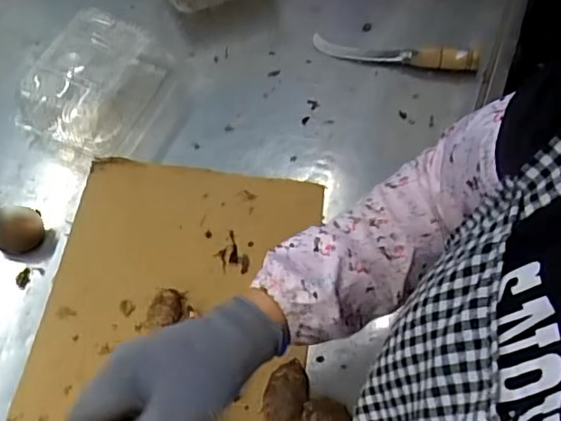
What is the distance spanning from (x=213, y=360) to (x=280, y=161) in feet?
1.241

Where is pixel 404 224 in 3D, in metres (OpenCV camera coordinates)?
(0.088, 0.010, 0.421)

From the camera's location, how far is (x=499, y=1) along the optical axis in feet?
2.777

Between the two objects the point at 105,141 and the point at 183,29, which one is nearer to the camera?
the point at 105,141

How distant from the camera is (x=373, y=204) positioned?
436 millimetres

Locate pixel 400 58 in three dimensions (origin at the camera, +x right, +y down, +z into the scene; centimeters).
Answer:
(15.0, -19.0, 74.6)

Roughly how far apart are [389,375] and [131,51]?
52.6 centimetres

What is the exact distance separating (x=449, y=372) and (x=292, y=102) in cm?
49.4

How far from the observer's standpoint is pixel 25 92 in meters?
0.661

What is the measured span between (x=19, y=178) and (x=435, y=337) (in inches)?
22.01

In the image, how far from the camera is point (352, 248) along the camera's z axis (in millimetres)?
414

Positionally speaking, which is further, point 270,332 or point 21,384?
point 21,384

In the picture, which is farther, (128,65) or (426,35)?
(426,35)

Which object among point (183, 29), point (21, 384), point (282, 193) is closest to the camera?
point (21, 384)

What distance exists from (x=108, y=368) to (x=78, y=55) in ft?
1.495

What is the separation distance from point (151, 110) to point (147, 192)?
11.2 centimetres

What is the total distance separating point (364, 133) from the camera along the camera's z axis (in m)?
0.712

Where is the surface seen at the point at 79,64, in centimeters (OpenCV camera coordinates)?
(-23.3, -16.8, 69.0)

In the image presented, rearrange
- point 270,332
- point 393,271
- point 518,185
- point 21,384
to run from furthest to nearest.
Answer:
point 21,384 > point 393,271 > point 270,332 > point 518,185

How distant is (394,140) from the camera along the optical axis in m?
0.700

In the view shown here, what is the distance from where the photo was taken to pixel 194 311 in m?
0.582

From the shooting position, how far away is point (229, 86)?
29.49 inches

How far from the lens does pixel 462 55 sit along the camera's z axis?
0.726 metres
